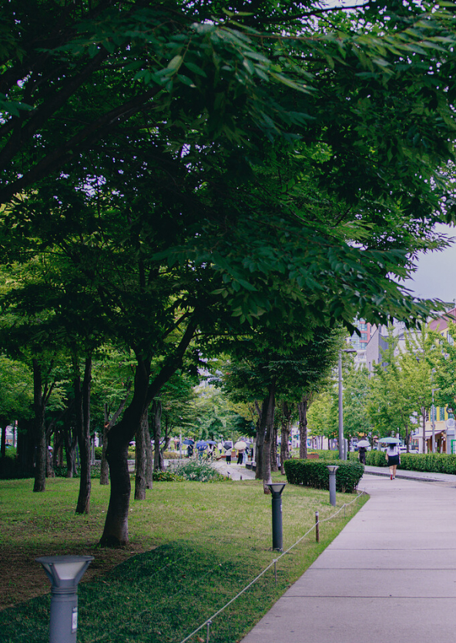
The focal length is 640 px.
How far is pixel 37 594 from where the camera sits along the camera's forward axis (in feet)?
23.3

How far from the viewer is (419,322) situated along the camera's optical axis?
6.27m

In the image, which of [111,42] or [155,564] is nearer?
[111,42]

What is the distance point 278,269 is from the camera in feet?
16.2

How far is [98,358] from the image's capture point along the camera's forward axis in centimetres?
1180

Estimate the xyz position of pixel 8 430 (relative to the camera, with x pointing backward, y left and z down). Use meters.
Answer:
(-51.03, 17.55, 8.70)

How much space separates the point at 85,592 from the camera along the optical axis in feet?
23.0

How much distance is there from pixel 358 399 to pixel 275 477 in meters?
32.0

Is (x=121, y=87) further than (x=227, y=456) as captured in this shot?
No

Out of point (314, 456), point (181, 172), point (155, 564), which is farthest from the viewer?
point (314, 456)

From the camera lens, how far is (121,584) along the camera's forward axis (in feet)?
24.5

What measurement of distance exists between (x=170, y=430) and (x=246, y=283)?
40.0 meters

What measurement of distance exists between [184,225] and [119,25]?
110 inches

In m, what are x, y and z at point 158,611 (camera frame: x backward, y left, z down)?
(-6.38, 0.70, 2.90)

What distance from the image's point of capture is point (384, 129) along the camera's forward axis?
5.22 m

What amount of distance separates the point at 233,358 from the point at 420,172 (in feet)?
25.4

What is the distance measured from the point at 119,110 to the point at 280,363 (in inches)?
586

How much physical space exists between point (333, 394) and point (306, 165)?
44.2m

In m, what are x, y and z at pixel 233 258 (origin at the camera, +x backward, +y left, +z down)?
(-5.14, -0.04, -0.51)

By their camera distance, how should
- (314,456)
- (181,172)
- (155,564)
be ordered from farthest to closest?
(314,456) → (155,564) → (181,172)

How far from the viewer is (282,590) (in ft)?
24.5

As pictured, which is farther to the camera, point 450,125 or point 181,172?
point 181,172

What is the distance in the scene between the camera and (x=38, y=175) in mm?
6188
